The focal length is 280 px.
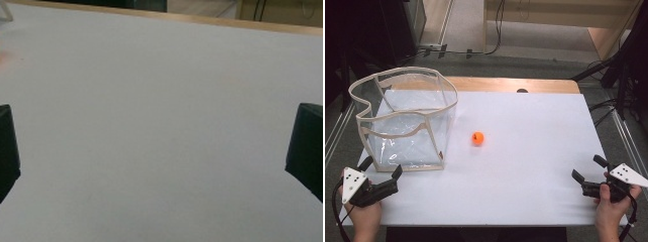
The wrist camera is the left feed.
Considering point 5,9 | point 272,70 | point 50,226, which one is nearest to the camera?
point 50,226

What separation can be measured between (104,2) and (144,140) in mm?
1618

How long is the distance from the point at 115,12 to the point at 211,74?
345 millimetres

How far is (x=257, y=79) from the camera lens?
284mm

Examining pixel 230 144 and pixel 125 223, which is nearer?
pixel 125 223

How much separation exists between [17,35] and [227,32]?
0.316m

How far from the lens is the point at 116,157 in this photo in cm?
19.7

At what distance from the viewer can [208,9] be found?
8.959 ft

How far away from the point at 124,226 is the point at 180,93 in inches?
5.75

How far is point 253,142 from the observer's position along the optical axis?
20.9 cm

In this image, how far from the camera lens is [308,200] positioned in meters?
0.168

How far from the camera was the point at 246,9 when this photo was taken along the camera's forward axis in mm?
1407

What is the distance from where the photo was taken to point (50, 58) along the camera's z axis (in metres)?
0.338

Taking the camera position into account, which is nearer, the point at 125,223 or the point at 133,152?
the point at 125,223

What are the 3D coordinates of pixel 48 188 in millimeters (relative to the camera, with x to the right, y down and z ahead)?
(-74, 44, 174)

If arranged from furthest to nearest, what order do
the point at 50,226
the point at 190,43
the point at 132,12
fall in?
1. the point at 132,12
2. the point at 190,43
3. the point at 50,226

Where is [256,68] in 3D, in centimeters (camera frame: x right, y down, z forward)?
(9.8, -5.6, 30.3)

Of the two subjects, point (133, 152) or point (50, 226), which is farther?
point (133, 152)

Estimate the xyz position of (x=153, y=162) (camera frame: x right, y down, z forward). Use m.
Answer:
(-0.006, 0.029, 0.192)

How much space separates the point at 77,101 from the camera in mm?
256

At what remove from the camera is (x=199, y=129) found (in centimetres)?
22.1

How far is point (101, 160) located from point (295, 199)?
12.4 centimetres

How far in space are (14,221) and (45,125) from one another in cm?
9.2
